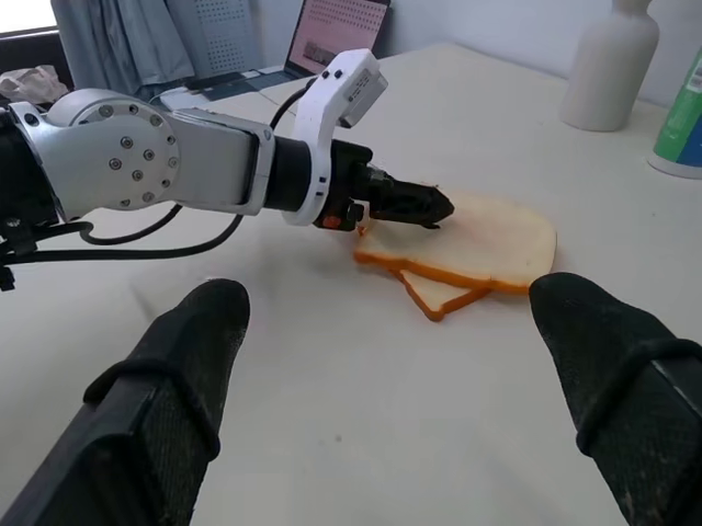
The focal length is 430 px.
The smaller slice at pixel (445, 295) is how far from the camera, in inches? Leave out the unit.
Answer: 11.3
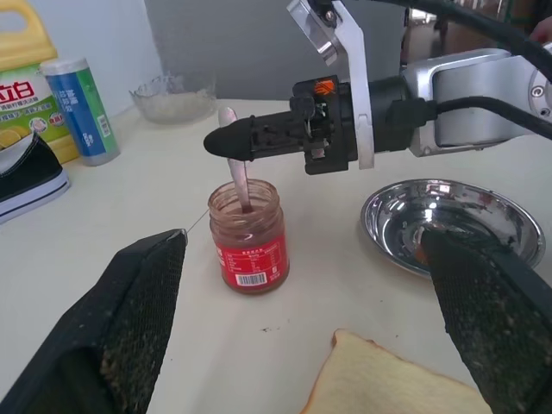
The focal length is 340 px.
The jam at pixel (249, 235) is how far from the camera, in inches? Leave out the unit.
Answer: 9.3
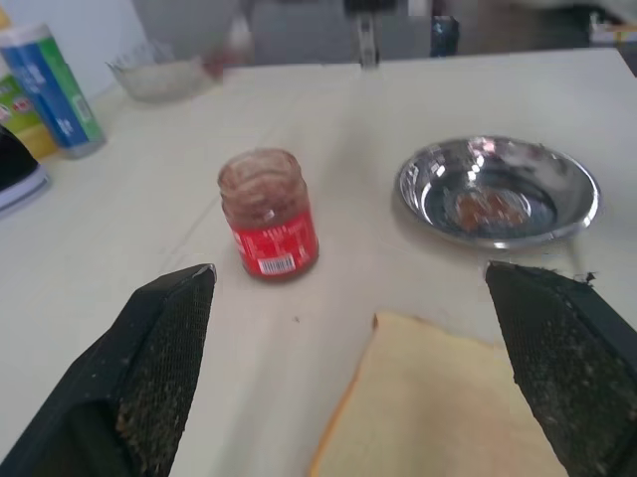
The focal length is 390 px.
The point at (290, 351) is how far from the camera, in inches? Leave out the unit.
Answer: 9.0
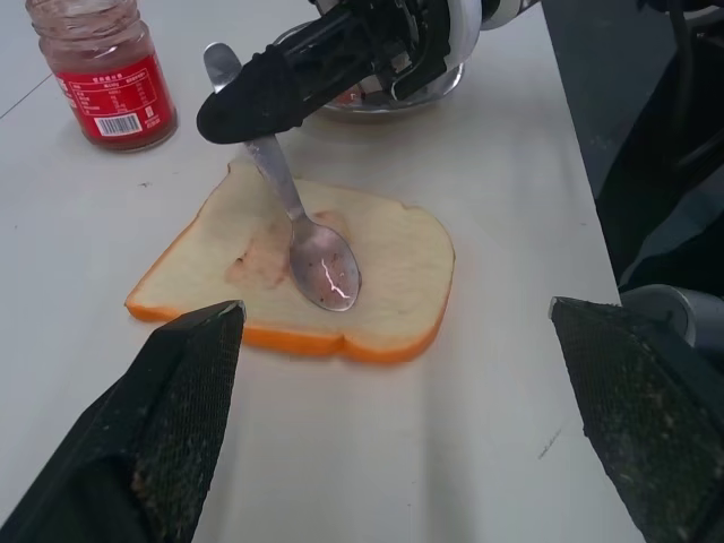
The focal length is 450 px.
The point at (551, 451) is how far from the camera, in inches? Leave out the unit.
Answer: 6.6
